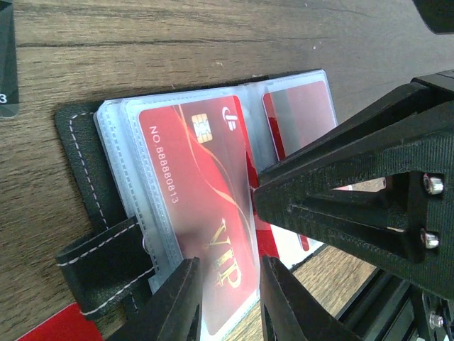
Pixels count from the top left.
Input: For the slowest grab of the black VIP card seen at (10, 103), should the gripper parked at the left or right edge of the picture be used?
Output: right
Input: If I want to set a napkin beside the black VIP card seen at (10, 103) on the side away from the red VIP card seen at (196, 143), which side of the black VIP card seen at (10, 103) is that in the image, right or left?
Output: left
